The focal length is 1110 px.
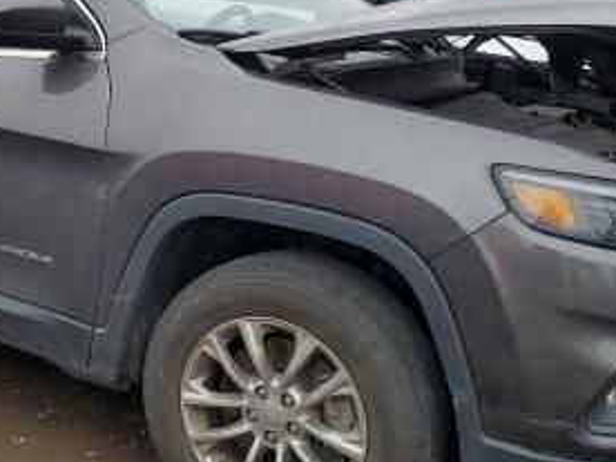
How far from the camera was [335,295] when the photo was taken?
106 inches

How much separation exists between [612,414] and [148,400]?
1171mm

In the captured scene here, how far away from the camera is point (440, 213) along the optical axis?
2554 mm

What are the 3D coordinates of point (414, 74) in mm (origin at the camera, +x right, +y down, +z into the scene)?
(292, -439, 3175)

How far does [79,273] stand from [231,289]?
0.49 meters

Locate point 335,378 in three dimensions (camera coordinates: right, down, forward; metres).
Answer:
(0.06, 0.35, 2.70)

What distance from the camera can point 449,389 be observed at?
2.66m

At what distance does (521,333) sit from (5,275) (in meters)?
1.47

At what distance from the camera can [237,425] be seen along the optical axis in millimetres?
2867

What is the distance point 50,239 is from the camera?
9.94 feet

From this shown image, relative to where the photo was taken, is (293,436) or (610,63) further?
(610,63)

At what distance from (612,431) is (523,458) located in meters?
0.20

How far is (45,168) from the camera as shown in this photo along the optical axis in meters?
3.00

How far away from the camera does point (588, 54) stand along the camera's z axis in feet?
11.5

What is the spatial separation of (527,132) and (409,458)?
2.69 feet

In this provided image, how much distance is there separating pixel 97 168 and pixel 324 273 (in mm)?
687

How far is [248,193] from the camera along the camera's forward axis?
9.01 feet

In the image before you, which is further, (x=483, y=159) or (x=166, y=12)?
(x=166, y=12)

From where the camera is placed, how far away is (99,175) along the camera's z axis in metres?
2.93

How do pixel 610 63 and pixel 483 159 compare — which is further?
pixel 610 63

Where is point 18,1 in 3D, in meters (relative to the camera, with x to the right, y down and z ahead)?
(-0.75, -0.60, 2.81)
